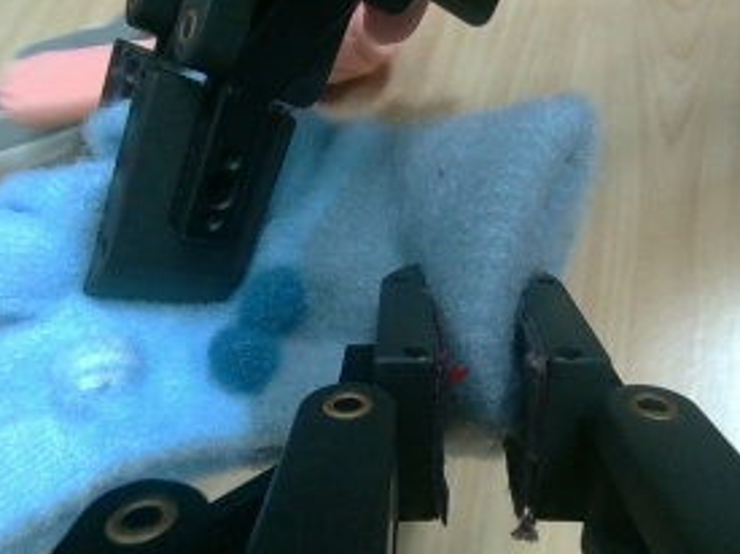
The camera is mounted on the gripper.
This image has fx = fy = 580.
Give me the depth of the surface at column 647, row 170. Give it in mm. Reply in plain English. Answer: The surface at column 647, row 170 appears at a camera distance of 224 mm.
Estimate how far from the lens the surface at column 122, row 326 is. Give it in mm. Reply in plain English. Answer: The surface at column 122, row 326 sits 114 mm from the camera.
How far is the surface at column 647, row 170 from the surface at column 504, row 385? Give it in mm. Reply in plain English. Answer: Going straight from the surface at column 647, row 170 to the surface at column 504, row 385 covers 176 mm.
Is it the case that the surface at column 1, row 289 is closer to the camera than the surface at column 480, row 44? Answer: Yes
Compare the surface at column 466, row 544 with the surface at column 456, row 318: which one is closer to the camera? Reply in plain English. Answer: In the comparison between the surface at column 466, row 544 and the surface at column 456, row 318, the closer to the camera is the surface at column 456, row 318.
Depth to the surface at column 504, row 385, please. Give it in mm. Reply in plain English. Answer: In this image, the depth of the surface at column 504, row 385 is roughly 84 mm.
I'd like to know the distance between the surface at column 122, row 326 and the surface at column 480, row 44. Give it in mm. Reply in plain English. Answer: As the crow flies, the surface at column 122, row 326 to the surface at column 480, row 44 is 225 mm.
